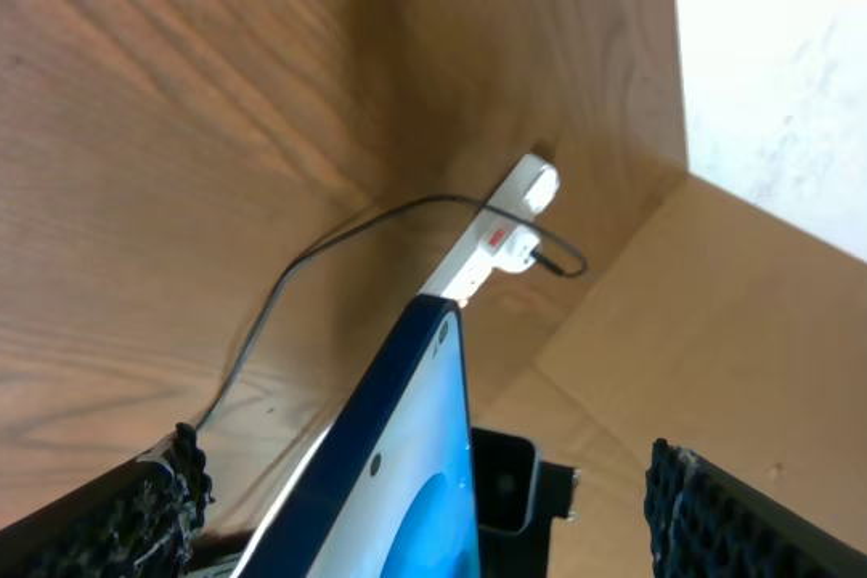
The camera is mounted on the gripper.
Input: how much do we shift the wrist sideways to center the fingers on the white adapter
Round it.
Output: Right 0.06 meters.
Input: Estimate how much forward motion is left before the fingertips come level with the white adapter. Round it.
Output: Around 0.38 meters.
